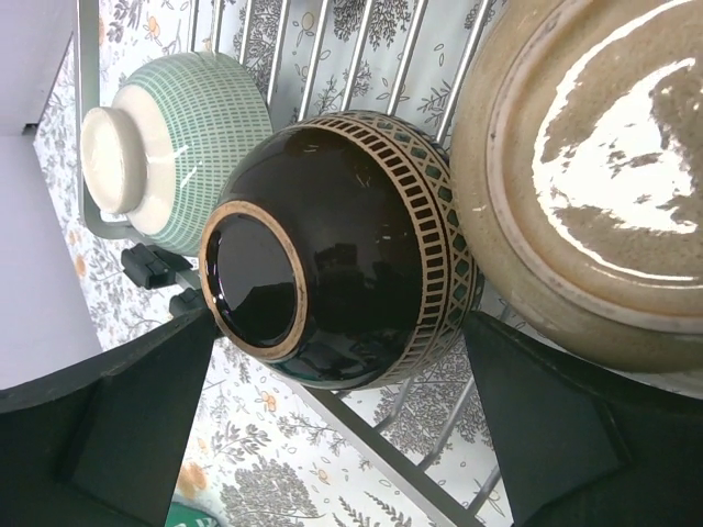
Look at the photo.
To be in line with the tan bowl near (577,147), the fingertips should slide 4 cm right.
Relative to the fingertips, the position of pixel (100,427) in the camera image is lower.
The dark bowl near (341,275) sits 3 cm from the gripper's fingertips.
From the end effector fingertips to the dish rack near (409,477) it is 7 cm.
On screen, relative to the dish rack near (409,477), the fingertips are higher.
